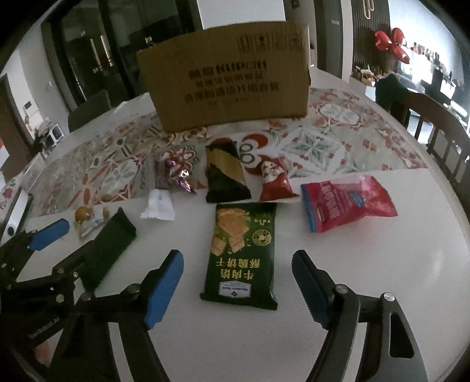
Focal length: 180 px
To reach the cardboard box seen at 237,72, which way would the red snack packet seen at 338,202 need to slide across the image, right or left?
left
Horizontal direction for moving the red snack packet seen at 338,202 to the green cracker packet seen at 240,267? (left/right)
left
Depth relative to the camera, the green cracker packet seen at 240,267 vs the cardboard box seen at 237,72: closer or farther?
closer
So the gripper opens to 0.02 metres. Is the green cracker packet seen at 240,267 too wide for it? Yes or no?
yes
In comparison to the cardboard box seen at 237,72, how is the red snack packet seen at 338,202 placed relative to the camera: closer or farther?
closer
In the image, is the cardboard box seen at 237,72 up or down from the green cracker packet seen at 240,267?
up
